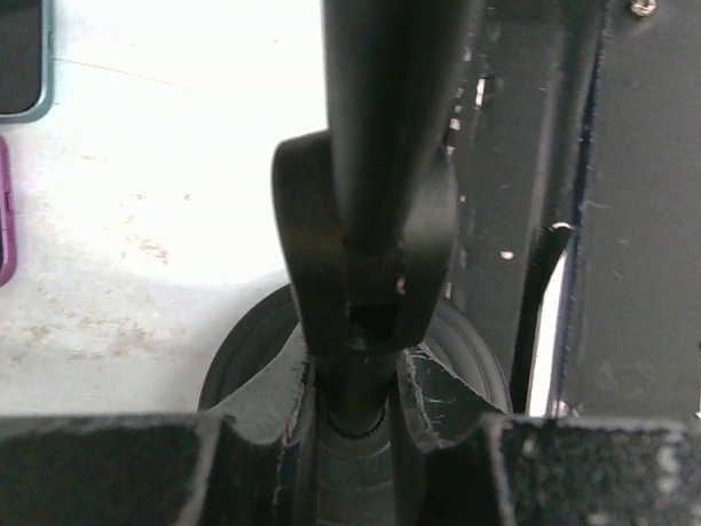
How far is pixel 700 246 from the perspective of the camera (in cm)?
20.2

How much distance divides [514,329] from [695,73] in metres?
0.141

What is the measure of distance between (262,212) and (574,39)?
15.9 centimetres

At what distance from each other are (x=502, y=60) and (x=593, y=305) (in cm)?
11.4

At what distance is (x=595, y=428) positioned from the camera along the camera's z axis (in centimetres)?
3.2

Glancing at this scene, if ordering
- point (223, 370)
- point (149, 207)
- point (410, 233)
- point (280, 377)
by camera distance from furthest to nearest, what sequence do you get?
1. point (149, 207)
2. point (223, 370)
3. point (280, 377)
4. point (410, 233)

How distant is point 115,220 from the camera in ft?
0.695

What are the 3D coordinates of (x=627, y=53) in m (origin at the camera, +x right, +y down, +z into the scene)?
(0.123, -0.093, 0.213)

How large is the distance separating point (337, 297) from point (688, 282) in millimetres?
195

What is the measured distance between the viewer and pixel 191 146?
21.6 centimetres

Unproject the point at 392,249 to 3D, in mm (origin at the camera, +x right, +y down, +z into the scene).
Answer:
(5, -2, 63)

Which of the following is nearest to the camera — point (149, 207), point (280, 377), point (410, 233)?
point (410, 233)

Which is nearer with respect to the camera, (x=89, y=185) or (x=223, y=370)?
(x=223, y=370)

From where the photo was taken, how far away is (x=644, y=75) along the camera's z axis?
212 millimetres

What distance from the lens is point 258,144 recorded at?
215mm

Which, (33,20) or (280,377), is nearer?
(280,377)

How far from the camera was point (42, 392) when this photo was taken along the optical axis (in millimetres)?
203

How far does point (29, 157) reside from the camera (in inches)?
8.50

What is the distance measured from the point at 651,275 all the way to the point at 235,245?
0.175 m

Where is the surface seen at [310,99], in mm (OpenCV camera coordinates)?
(-17, -72, 218)

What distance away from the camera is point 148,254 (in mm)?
210

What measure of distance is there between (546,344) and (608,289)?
35mm
